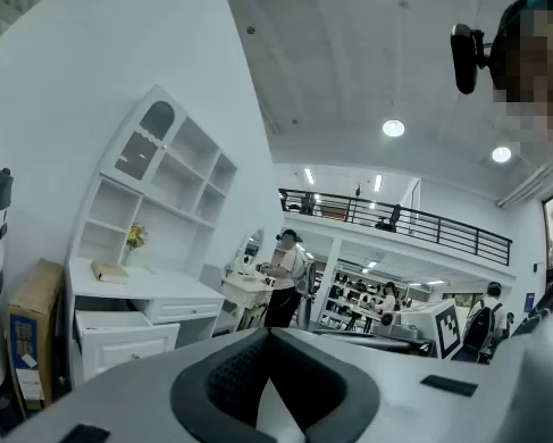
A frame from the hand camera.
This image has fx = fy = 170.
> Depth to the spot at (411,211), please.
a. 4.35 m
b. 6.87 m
a
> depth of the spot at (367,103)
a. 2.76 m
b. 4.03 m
b
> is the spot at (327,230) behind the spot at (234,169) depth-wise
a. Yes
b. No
a
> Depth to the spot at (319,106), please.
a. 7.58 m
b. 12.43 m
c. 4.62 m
c
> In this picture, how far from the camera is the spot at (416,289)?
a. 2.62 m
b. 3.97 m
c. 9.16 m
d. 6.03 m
b
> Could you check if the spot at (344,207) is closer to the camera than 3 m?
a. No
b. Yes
a
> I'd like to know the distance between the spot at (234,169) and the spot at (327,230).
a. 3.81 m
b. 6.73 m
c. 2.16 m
a
